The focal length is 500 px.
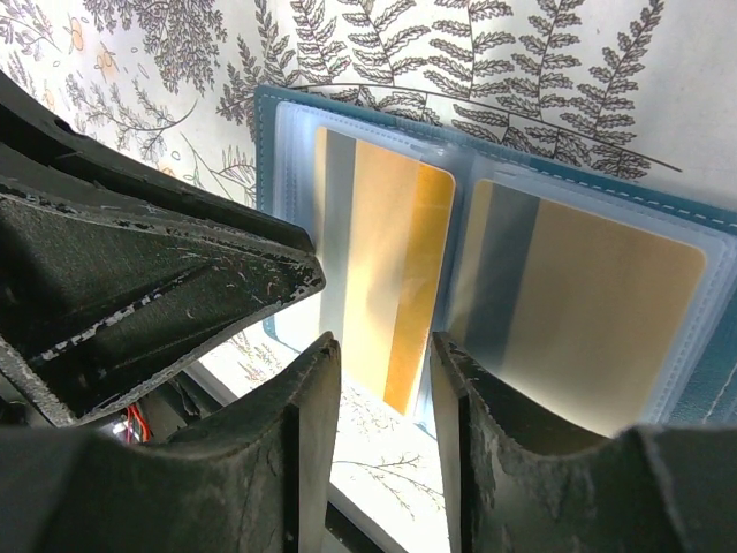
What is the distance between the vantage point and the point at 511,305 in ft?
0.441

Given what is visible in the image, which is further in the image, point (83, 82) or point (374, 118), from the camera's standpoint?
point (83, 82)

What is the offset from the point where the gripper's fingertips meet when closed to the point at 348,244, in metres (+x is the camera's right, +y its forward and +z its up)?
(-0.012, 0.016, 0.030)

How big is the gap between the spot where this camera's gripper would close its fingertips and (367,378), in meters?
0.043

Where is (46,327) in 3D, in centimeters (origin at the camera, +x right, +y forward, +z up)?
(-8.4, 13.2, -1.3)

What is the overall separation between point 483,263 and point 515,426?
6.4 centimetres

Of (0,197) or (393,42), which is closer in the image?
(0,197)

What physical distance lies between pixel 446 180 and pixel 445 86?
0.95 inches

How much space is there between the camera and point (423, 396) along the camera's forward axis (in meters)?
0.171

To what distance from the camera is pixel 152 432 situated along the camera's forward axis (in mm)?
363

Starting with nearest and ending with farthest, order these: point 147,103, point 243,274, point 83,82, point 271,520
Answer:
point 271,520
point 243,274
point 147,103
point 83,82

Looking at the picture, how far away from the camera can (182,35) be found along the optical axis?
0.198 metres

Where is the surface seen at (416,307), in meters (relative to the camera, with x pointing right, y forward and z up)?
(0.015, 0.156, -0.010)

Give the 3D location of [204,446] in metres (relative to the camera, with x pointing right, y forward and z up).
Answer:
(-0.022, 0.068, -0.023)

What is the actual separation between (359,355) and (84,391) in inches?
3.44

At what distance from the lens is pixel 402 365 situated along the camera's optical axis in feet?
0.559

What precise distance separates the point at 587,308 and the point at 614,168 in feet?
0.111

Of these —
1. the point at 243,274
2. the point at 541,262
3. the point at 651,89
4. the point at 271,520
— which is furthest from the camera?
the point at 243,274

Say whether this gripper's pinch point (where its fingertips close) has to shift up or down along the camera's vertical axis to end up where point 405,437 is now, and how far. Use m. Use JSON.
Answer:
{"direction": "down", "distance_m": 0.041}

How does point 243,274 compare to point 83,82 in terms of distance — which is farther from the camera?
point 83,82

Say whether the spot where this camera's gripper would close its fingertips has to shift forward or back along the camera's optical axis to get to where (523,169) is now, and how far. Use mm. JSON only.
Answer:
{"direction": "back", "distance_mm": 28}

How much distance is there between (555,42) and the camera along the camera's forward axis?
0.109m

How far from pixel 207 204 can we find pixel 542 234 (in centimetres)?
9.8

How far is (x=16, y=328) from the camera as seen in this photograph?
0.124 meters

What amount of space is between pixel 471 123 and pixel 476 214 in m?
0.024

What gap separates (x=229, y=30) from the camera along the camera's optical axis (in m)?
0.179

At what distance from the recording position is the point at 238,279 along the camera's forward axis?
0.483ft
